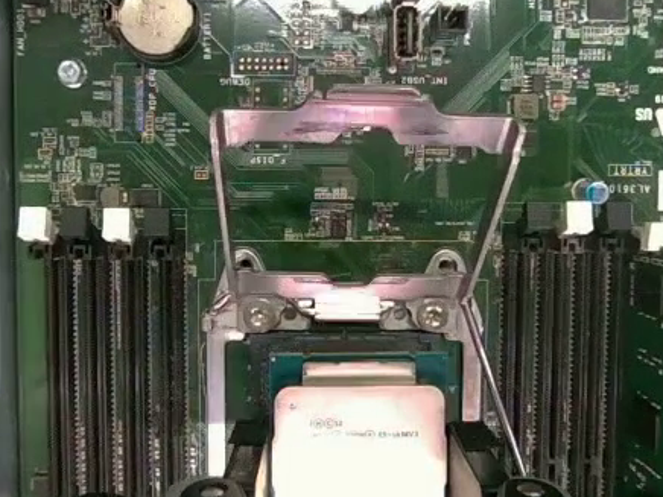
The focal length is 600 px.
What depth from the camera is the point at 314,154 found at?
16.7cm

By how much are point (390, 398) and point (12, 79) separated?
133 millimetres

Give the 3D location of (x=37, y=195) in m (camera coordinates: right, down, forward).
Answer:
(-0.082, -0.015, 0.165)

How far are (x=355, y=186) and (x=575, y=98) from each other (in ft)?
0.221

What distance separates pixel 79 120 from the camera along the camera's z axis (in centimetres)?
16.4

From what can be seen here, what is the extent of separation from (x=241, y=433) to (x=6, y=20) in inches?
4.97

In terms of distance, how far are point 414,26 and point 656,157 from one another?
0.080 metres

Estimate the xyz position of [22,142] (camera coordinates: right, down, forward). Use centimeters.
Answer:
(-8.6, -3.0, 16.4)

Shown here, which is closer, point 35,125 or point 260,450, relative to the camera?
point 260,450

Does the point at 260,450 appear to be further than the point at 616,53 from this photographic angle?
No

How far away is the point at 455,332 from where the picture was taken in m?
0.171

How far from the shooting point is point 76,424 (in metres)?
0.170

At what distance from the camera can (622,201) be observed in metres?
0.158

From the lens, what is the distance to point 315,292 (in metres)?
0.165

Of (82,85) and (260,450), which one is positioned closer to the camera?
(260,450)

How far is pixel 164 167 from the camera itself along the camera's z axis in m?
0.166

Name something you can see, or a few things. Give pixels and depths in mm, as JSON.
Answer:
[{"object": "socket", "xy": [245, 376], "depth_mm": 170}, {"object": "coin battery", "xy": [157, 14], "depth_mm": 156}, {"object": "thin retention lever", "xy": [501, 408], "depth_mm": 174}, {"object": "cpu", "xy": [358, 464], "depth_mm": 149}, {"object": "green memory stick", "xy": [662, 365], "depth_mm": 152}]

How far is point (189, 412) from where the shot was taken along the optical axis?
171 mm
